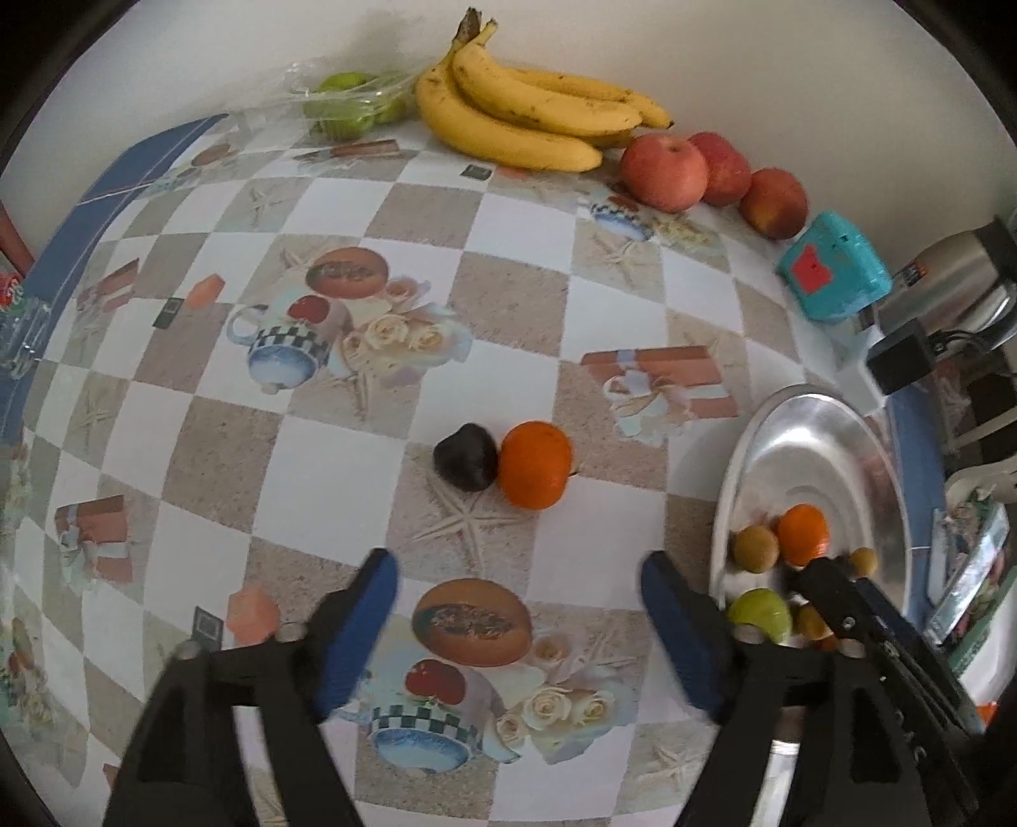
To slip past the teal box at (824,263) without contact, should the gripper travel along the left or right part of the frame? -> left
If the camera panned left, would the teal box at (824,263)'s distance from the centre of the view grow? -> yes
